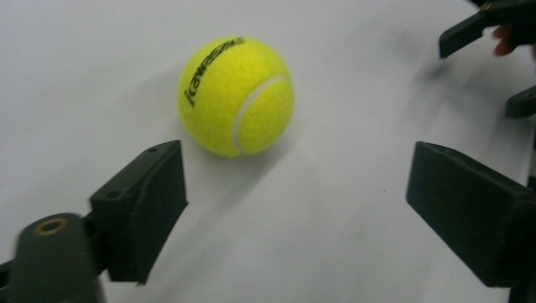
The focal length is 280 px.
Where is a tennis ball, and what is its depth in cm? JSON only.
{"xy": [235, 97], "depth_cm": 12.8}
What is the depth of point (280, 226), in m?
0.170
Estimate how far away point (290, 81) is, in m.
0.148
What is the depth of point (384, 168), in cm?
21.4
